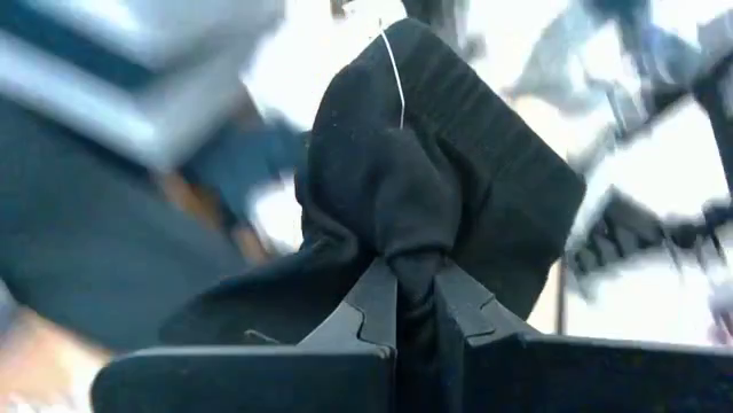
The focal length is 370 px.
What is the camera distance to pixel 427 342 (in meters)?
0.074

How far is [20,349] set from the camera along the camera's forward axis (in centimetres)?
29.4

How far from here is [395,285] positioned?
0.084m

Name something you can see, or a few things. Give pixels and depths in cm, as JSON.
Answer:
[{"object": "black garment", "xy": [430, 182], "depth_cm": 10.6}]

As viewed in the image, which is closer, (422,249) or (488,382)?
(488,382)

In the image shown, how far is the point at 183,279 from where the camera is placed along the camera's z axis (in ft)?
1.080

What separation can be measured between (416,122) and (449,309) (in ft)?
0.211

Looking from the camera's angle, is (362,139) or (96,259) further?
(96,259)

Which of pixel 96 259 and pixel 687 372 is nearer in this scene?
pixel 687 372

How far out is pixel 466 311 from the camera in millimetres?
70

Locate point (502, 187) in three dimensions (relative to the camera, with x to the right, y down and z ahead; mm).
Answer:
(44, -7, 122)

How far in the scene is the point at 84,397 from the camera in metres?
0.297

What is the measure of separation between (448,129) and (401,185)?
28mm

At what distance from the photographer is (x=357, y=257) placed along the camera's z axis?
0.116 metres

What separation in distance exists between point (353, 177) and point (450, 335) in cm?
6.4

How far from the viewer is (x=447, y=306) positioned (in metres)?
0.073

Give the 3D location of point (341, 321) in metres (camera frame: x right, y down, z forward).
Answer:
(-0.005, 0.020, 0.067)
